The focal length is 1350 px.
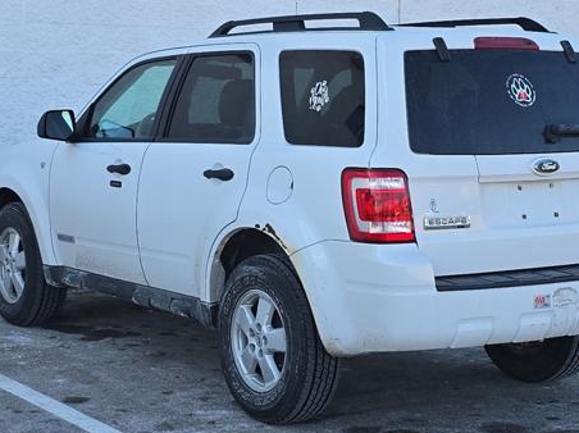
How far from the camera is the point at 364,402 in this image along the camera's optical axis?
6.70 metres

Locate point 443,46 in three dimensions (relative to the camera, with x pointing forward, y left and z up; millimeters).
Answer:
(6020, -690, 759)

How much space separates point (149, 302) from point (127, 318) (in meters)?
1.87

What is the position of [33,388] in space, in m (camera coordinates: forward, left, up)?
(6.99, 1.31, -0.89)

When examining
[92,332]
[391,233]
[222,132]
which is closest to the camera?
[391,233]

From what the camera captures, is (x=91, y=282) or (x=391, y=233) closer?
(x=391, y=233)

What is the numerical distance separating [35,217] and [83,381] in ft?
4.69

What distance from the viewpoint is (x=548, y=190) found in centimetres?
605

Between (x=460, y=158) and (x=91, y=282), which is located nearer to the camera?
(x=460, y=158)

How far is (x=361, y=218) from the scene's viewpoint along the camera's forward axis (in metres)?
5.69

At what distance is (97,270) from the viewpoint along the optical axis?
25.1 ft

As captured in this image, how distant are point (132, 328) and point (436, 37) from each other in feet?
11.4

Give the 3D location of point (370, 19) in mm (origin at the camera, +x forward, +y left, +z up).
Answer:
(6234, -376, 910)

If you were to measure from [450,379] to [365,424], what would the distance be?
42.6 inches

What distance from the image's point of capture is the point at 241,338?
21.0 feet

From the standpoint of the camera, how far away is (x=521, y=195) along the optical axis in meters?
5.96

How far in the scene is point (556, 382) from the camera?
23.6ft

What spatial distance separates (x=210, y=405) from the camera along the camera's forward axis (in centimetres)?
665

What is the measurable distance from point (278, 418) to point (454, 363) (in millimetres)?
1799

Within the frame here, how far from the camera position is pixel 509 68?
20.1ft

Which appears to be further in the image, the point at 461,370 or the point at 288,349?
the point at 461,370

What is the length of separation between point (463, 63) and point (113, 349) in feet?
10.1

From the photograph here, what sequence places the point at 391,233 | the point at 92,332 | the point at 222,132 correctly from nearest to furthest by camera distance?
the point at 391,233
the point at 222,132
the point at 92,332
